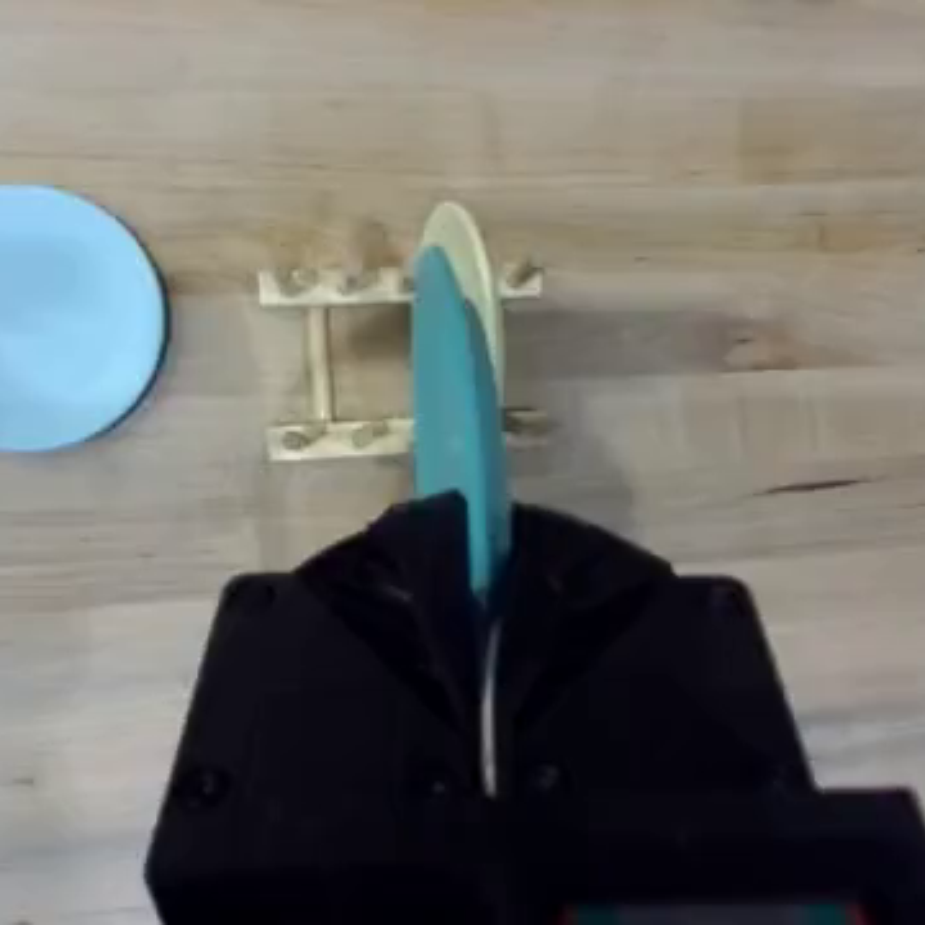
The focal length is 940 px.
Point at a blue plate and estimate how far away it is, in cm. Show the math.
Pixel: (21, 291)
Opposite edges: (24, 186), (24, 450)
Size in pixels = 450 - 186 = 264 px
Actual size ≈ 11.4 cm
Depth = focal length · actual size / size in pixels = 940 · 11.4 / 264 = 40.6 cm
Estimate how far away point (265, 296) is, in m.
0.410
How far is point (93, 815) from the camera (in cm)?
41.8
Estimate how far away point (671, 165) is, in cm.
45.1
